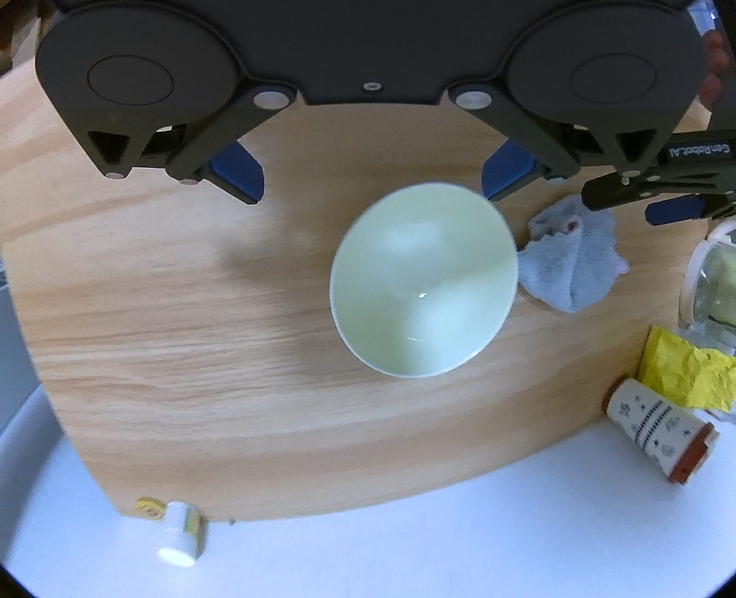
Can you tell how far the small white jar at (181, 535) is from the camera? 0.229 metres.
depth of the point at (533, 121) 0.060 metres.
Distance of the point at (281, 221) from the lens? 0.232 metres.
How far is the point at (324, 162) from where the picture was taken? 0.226 metres.
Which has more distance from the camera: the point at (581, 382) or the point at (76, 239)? The point at (581, 382).
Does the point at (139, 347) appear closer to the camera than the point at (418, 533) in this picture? Yes.
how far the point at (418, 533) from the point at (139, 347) 0.328 metres.
